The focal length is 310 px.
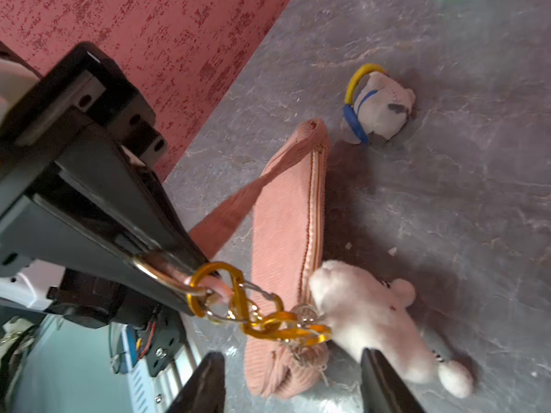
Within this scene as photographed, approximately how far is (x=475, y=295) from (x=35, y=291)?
45.7cm

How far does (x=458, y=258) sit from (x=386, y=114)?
145 mm

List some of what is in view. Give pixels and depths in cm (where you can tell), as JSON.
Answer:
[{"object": "orange-gold clip", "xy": [220, 290], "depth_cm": 13.4}, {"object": "decoration", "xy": [374, 314], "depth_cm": 19.4}, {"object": "blue-and-yellow charm", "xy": [352, 121], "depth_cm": 34.3}, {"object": "bag", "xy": [283, 219], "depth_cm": 35.3}, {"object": "gold ring", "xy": [158, 272]}]

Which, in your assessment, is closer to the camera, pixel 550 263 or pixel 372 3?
pixel 550 263

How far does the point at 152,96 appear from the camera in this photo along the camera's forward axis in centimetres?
65.9

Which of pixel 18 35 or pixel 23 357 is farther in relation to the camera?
pixel 23 357

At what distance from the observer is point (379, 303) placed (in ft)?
0.653

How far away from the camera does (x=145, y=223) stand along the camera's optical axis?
0.425 ft

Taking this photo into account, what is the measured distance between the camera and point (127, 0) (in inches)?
22.36

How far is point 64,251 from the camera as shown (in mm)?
123

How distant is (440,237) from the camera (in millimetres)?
271

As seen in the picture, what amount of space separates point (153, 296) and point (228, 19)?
2.234 ft

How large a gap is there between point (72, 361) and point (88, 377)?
0.084 metres

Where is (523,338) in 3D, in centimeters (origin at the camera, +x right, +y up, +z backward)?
(17.3, -8.5, -21.1)

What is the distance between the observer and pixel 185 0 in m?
0.612

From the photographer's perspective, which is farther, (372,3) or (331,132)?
(372,3)

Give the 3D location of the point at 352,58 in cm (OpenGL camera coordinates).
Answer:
(11.5, 20.6, -44.5)

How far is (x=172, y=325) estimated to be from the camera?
0.449 meters
